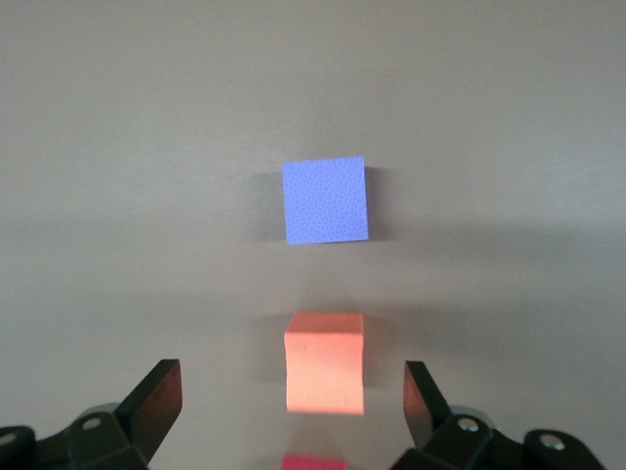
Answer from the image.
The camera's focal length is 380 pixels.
Operator: What do the fingertips have to move, sideways, up/down and forward/back, to reach the purple block at [326, 200]? (in centimeters) Count left and up and forward as positive.
Robot: -1.7, 8.0, 11.9
Operator: What's the approach distance from the fingertips to the orange block at [325, 363]? (in centimeters)
Robot: 12.2
Operator: Follow the gripper's pointing line: does it get within 3.4cm of the orange block at [325, 363]? (Y/N)
Robot: N
